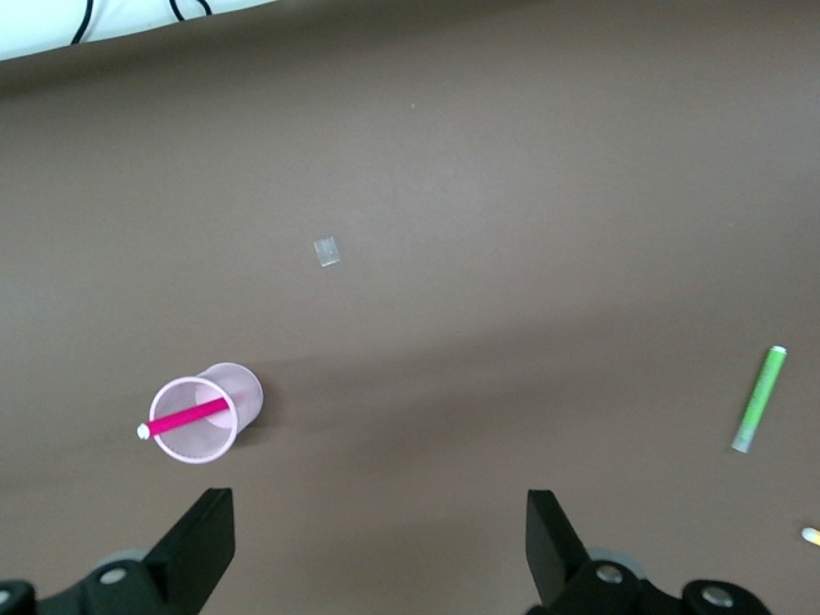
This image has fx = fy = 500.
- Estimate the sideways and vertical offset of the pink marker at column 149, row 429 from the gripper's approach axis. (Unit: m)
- Aligning the claw with the pink marker at column 149, row 429 in the gripper's own frame takes 0.252 m left and 0.081 m down.
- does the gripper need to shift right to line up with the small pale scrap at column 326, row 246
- Nope
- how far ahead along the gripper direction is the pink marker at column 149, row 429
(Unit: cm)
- Something like 31.7 cm.
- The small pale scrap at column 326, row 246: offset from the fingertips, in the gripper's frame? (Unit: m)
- It's 0.092 m left, 0.103 m up and 0.421 m forward.
